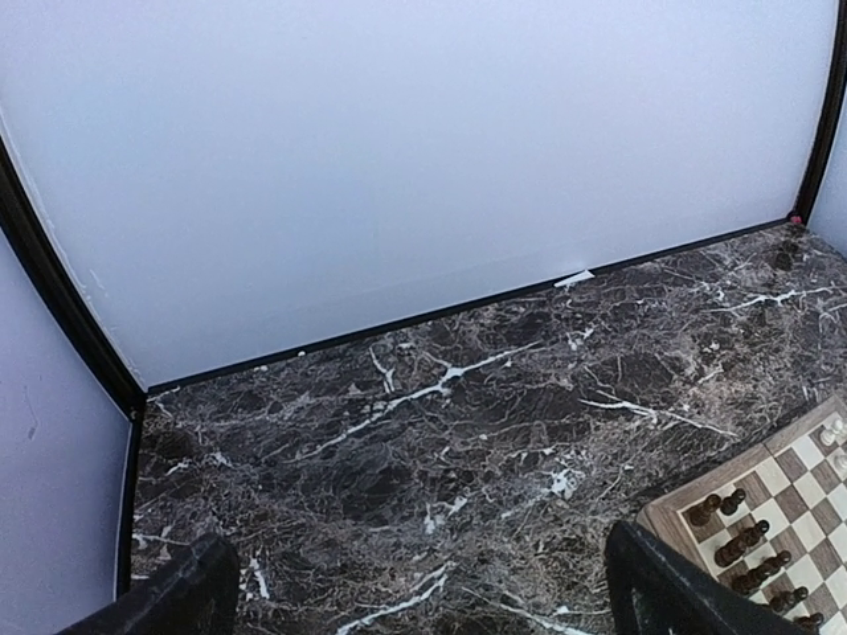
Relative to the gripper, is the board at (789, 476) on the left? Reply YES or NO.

NO

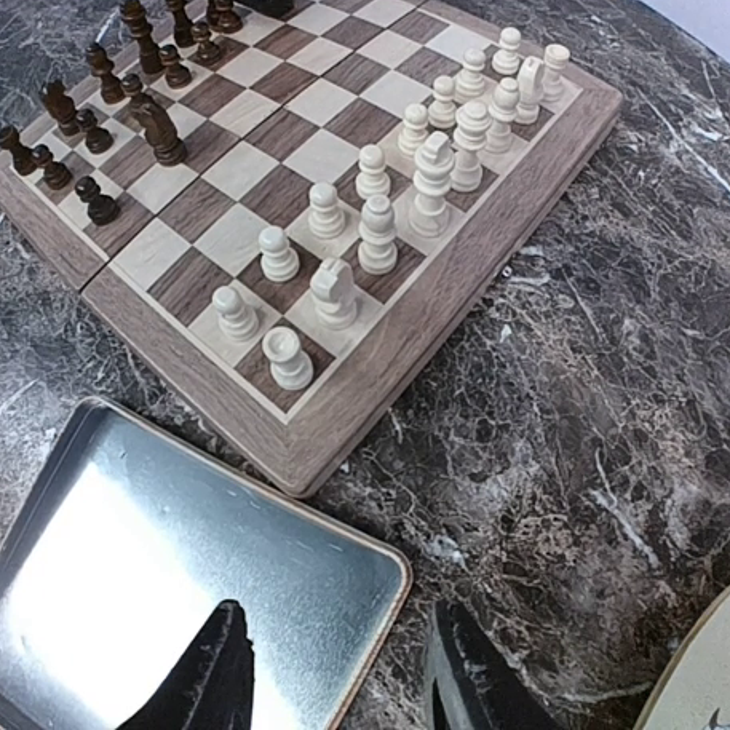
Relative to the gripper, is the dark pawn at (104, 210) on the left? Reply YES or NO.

YES

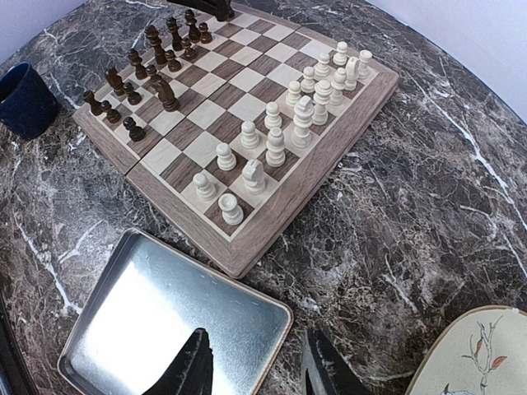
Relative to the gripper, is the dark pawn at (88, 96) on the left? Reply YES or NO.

YES

